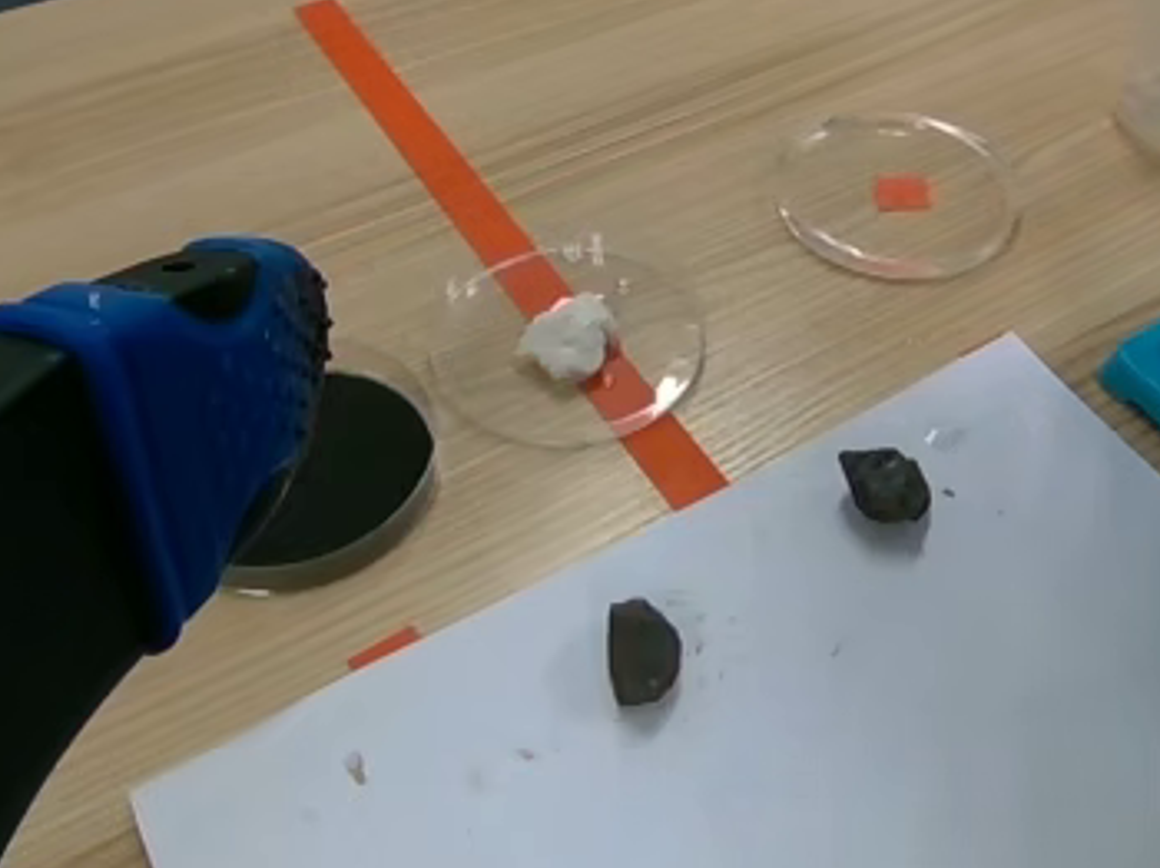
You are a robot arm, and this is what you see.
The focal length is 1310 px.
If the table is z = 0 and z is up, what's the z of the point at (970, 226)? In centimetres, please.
About 0.0 cm.
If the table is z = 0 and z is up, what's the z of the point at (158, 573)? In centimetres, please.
About 24.4 cm.
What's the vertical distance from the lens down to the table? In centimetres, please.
About 32.6 cm.
